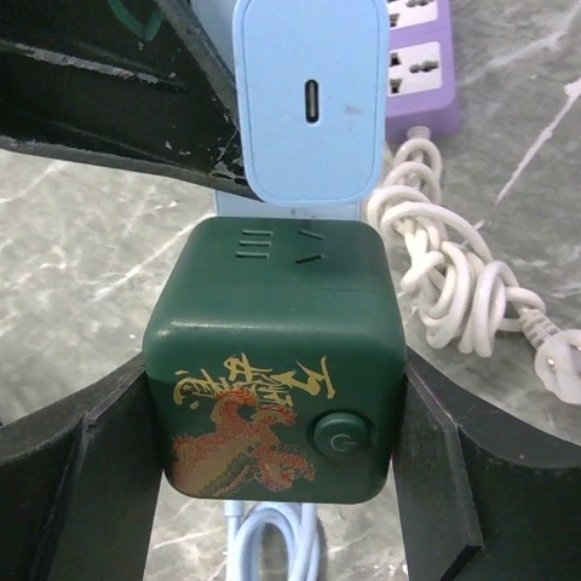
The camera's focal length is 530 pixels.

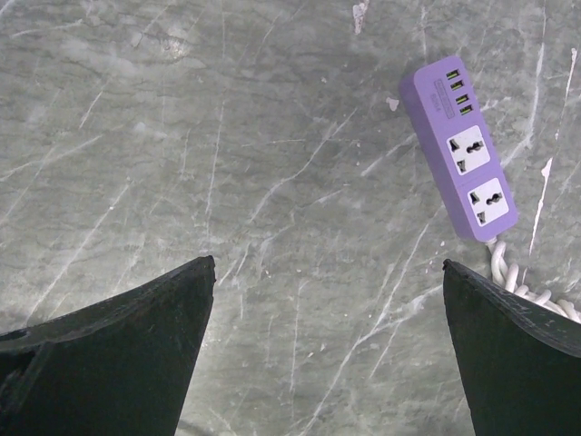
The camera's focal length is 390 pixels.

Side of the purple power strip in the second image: right.
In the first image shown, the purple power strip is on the right.
